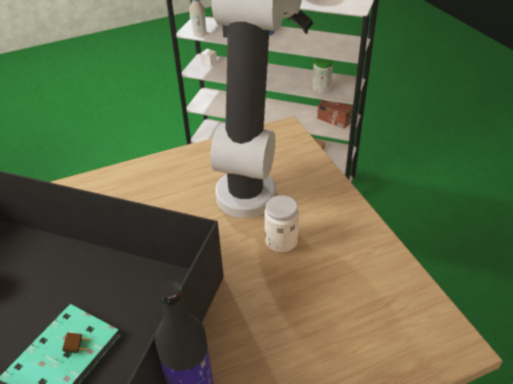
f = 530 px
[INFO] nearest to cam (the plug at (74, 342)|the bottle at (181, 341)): bottle
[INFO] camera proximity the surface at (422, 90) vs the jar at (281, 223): jar at (281, 223)
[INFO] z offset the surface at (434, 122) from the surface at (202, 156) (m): 1.389
